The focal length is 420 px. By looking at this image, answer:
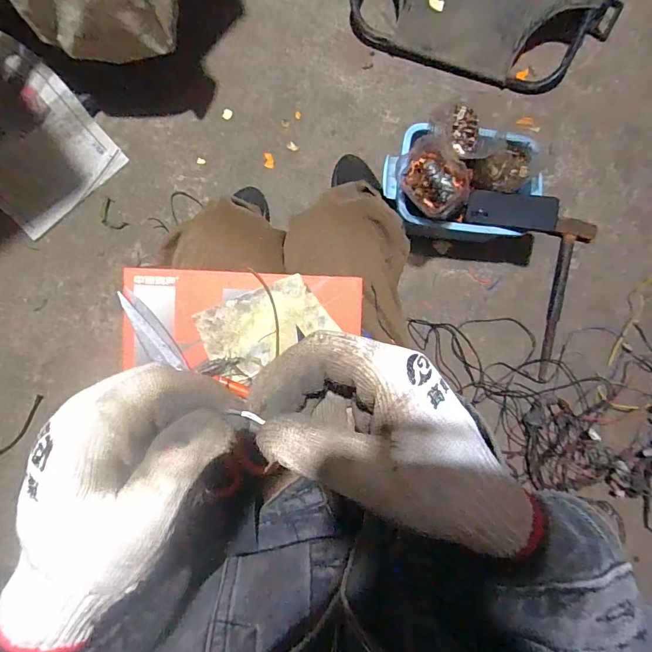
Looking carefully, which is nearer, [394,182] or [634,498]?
[394,182]

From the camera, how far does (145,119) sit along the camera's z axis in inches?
35.95

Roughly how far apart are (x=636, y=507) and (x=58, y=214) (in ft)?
4.586

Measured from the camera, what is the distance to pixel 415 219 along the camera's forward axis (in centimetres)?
77.1

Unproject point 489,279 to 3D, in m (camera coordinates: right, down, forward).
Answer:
(0.359, -0.101, 0.921)

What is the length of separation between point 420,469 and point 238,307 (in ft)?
0.786

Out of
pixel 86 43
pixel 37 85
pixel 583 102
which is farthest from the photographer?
pixel 583 102

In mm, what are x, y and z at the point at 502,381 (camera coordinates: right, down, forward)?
(384, 122, 916)

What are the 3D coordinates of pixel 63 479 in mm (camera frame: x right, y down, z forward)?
(-107, 62, 171)

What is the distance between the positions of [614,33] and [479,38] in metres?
0.313

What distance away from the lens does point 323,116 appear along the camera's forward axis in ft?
3.044

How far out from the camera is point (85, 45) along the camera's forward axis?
699 mm

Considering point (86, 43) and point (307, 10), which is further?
point (307, 10)

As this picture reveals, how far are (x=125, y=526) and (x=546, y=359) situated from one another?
929 mm

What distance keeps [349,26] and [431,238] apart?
498 millimetres

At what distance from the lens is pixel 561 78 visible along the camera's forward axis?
0.915 meters

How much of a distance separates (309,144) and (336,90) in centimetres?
13.1

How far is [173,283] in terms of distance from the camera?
1.221 feet

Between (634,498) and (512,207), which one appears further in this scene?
(634,498)

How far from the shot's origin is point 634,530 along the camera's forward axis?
0.955 meters

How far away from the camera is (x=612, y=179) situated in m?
0.911

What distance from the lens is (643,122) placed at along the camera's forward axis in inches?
35.66

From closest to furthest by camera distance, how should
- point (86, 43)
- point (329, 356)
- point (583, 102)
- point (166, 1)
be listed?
point (329, 356) → point (166, 1) → point (86, 43) → point (583, 102)
